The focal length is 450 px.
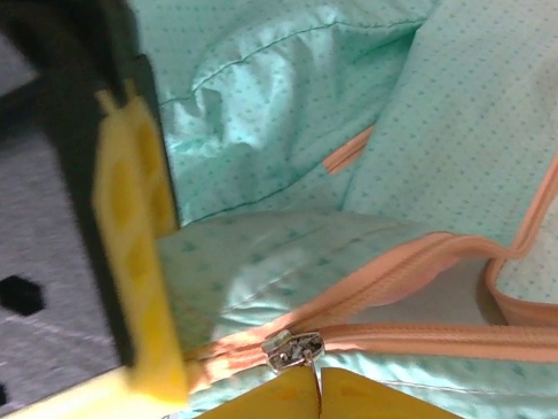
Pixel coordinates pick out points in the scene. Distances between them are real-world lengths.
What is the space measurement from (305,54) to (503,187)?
0.115 meters

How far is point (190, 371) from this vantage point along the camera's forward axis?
0.306ft

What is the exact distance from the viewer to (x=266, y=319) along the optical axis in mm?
94

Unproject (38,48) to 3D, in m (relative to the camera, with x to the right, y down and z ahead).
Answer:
(-0.028, -0.019, 0.054)

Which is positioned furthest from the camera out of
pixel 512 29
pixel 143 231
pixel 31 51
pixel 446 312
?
pixel 512 29

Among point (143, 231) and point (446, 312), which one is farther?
point (446, 312)

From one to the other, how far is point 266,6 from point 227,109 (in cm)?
5.9

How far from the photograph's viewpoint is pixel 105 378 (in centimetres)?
6.2

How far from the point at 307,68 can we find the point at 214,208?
0.083 meters

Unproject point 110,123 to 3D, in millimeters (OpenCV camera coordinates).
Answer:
(-25, -13, 69)

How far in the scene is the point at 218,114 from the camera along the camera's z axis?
209 mm

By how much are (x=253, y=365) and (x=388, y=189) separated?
0.406ft

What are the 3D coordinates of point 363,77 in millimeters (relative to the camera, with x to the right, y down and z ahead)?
(45, -70, 236)

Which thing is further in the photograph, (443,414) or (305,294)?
(305,294)

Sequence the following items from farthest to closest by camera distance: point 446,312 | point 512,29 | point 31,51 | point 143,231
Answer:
point 512,29, point 446,312, point 143,231, point 31,51

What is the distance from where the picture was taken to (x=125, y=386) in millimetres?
64

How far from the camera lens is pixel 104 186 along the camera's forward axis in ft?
0.209

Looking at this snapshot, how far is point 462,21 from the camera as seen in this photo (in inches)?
8.91

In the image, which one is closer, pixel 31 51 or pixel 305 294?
pixel 31 51

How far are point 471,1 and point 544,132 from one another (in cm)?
7.9

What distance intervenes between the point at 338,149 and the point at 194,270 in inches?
5.14

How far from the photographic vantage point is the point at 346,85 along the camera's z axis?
0.760 feet

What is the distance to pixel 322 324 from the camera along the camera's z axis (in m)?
0.097
